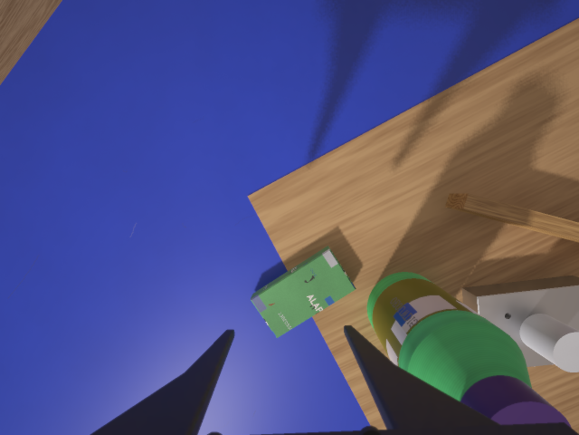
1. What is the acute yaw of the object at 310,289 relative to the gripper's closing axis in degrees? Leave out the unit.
32
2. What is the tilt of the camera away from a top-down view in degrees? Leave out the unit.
6
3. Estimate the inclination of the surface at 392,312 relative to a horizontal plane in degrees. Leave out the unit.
90
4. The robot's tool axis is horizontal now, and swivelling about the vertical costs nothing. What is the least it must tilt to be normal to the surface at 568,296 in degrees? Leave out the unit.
90
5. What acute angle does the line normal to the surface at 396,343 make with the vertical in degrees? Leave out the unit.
90
